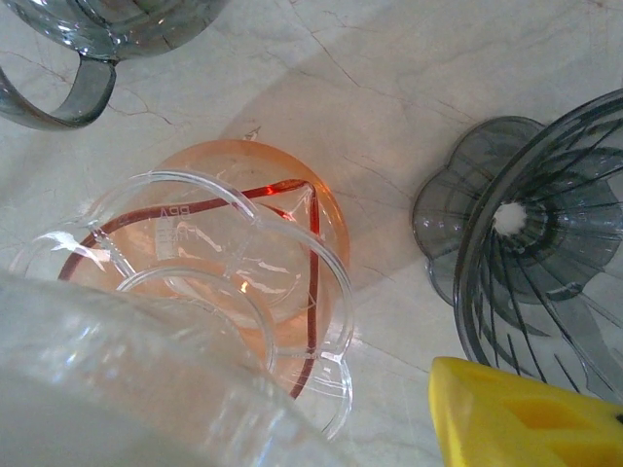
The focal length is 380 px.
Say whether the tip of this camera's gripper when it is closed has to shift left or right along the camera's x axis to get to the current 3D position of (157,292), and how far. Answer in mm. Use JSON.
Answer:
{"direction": "left", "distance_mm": 39}

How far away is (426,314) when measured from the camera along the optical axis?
19.9 cm

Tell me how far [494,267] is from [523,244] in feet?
0.102

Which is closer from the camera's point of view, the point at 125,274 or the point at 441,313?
the point at 125,274

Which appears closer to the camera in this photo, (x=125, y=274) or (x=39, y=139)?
(x=125, y=274)

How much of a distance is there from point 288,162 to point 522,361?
12.3cm

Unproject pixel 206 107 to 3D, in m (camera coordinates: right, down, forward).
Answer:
(-0.046, -0.058, 0.175)

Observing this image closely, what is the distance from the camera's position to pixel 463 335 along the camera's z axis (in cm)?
11.3

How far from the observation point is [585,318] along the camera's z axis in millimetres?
150

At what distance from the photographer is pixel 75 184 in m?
0.186

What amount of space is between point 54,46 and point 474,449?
0.215 meters

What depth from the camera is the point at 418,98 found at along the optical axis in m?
0.172

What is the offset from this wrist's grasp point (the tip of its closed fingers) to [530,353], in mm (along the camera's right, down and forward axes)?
(78, 7, 42)

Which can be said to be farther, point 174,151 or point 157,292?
point 174,151

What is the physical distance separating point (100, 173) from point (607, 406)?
0.661 feet

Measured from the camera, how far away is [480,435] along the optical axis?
2.66 inches

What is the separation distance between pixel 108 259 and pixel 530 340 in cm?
14.3

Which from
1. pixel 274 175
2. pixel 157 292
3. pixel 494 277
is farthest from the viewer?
pixel 274 175

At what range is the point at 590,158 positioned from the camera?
0.426 feet

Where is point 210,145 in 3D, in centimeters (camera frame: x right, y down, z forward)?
(-4.5, -4.2, 17.9)

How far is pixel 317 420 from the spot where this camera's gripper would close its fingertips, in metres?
0.142

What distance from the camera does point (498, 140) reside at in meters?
0.167

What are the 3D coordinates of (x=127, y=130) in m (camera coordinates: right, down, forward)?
(-0.084, -0.049, 0.178)

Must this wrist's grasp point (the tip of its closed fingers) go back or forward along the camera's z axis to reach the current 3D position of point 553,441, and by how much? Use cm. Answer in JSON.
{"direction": "back", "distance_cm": 3.6}

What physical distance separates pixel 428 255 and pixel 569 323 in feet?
0.201

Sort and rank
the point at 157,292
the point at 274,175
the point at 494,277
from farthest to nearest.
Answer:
1. the point at 274,175
2. the point at 494,277
3. the point at 157,292

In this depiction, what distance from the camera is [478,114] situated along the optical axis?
0.567 ft
